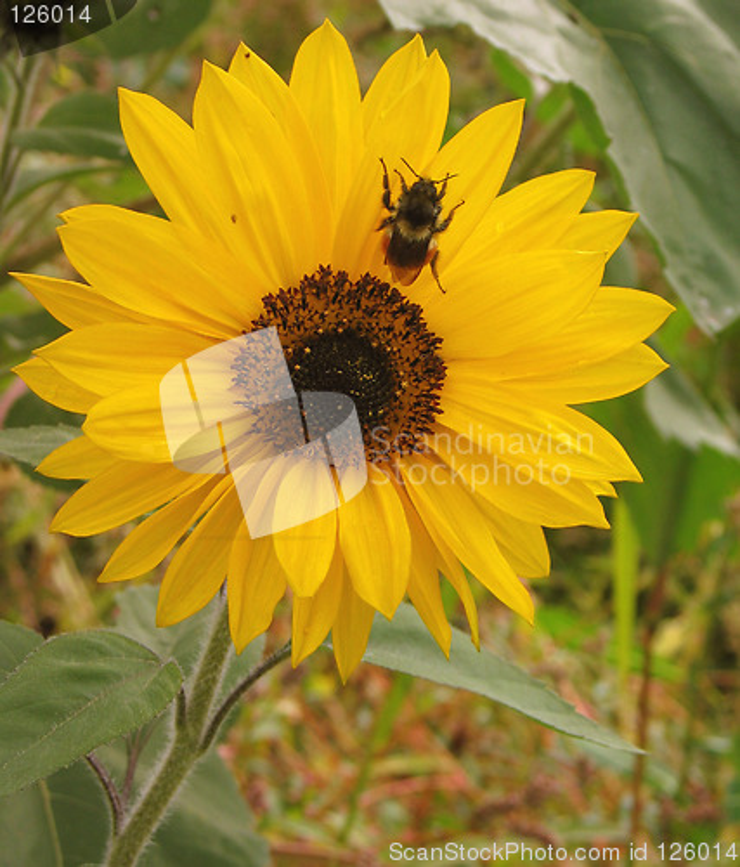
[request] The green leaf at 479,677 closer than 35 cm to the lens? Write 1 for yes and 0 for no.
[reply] 1
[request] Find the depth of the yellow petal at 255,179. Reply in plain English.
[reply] Its depth is about 20.9 cm.
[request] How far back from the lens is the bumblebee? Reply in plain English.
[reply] Roughly 21.0 cm from the viewpoint.
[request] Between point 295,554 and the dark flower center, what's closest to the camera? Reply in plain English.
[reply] Point 295,554 is the nearer one.
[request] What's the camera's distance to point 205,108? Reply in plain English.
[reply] Roughly 20.3 cm from the viewpoint.
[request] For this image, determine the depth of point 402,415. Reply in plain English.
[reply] It's roughly 22.9 cm from the lens.
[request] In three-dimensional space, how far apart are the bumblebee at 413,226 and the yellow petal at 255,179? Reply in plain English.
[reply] 2.5 cm
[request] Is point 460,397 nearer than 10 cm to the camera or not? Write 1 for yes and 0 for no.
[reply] 0
